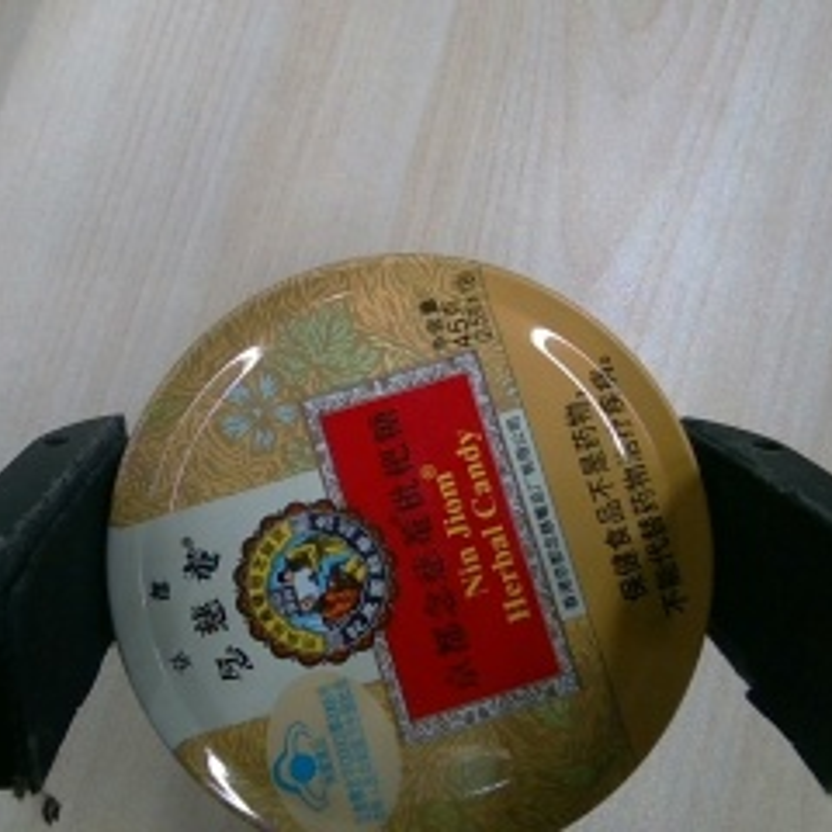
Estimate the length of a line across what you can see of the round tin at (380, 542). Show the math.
Actual span ~ 6.4 cm
Endpoints: (112, 542), (708, 542)
Apparent span = 708 - 112 = 596 px
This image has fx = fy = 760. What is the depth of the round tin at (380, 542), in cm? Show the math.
Depth = focal length * actual span / apparent span = 760 * 6.4 / 596 = 8.2 cm
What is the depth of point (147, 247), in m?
0.139
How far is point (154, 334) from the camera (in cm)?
13.7
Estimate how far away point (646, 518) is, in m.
0.080
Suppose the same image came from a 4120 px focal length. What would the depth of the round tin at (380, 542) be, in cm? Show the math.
Depth = focal length * actual span / apparent span = 4120 * 6.4 / 596 = 44.2 cm
